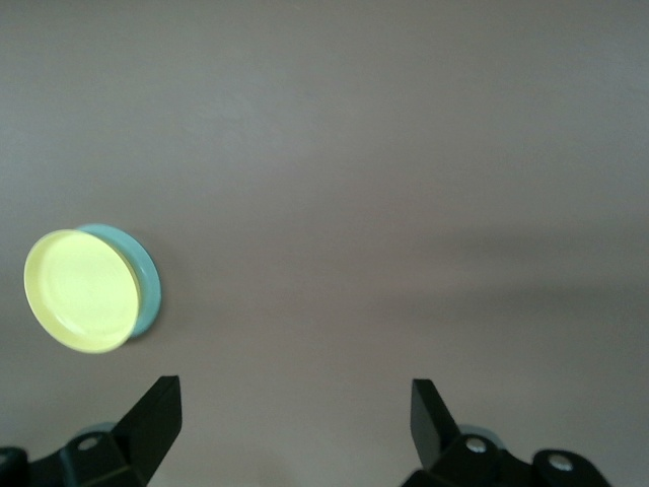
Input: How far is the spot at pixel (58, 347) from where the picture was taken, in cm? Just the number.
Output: 64.5
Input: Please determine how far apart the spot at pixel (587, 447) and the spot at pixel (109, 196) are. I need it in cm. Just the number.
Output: 76.2
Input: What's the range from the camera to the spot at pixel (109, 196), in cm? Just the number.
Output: 57.4
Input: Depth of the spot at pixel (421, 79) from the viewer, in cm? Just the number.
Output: 47.1
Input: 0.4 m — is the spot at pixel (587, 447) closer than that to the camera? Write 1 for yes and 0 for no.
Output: 0
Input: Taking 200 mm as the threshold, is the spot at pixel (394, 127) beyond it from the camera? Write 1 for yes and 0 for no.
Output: 1
